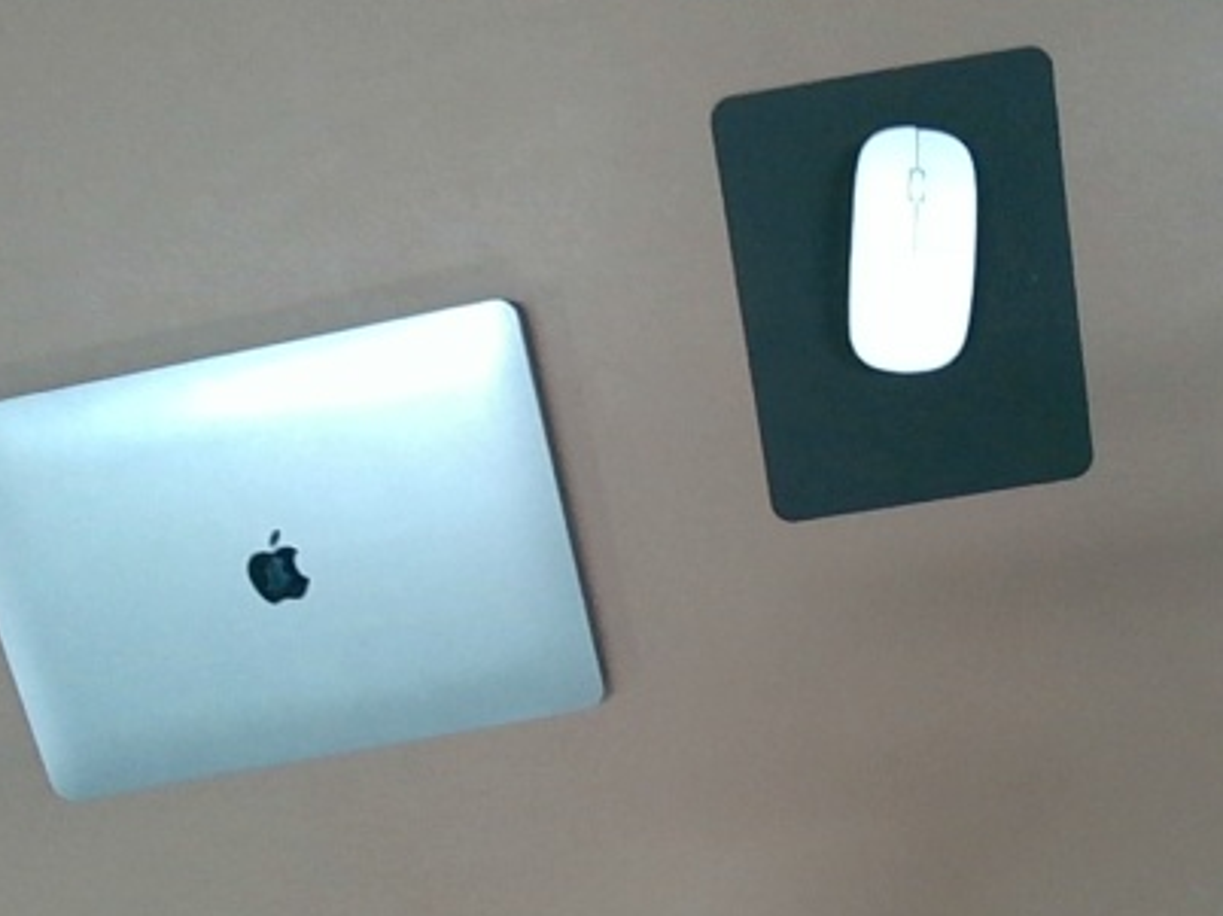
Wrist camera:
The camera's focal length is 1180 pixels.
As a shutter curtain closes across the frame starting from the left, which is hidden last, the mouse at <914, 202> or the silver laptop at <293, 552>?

The mouse

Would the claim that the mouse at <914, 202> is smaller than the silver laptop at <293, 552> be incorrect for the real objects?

No

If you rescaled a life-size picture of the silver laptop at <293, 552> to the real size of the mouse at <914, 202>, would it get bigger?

No

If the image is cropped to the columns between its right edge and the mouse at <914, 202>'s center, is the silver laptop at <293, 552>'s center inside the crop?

No

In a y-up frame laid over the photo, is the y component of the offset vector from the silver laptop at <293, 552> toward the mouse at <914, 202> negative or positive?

Positive

